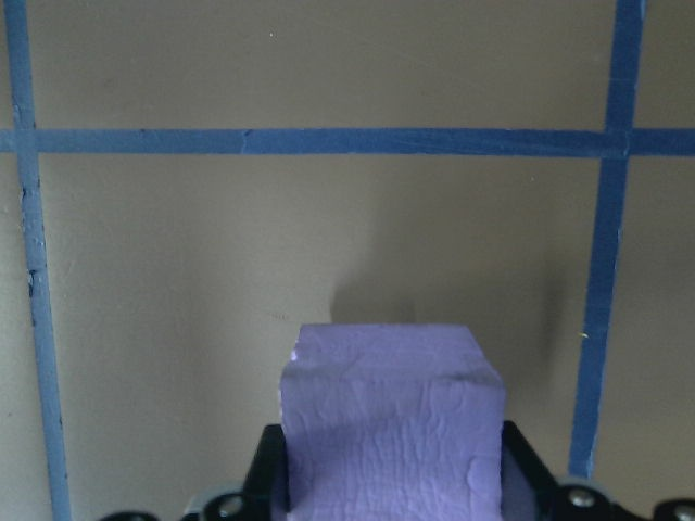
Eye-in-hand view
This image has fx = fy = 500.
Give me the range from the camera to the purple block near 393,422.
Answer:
13.6 centimetres
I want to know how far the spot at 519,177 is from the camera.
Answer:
19.2 centimetres
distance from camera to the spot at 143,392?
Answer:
23.0 centimetres
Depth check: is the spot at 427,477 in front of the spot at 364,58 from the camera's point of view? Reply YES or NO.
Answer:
YES
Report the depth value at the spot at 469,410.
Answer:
13.5 centimetres
